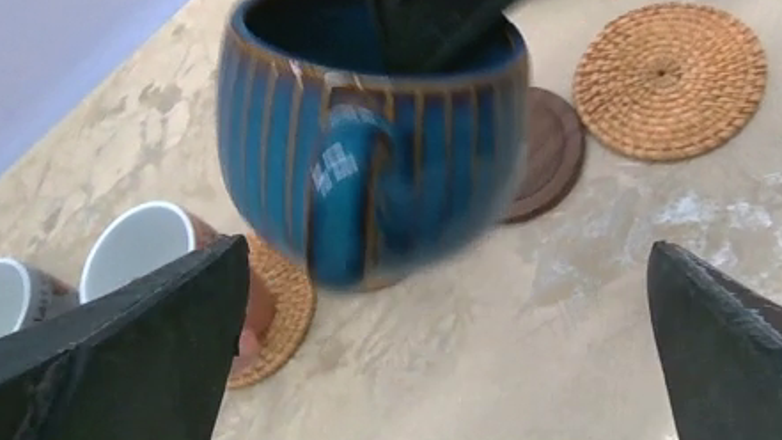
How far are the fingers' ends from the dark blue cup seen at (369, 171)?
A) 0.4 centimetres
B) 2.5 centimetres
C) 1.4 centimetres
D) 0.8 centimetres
B
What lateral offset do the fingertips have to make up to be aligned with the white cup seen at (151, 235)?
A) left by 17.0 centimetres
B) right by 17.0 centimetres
A
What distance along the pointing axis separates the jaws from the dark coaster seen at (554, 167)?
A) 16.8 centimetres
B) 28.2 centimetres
A
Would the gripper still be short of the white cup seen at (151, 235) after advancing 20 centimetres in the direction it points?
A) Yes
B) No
B
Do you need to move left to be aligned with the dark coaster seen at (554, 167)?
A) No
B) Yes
A
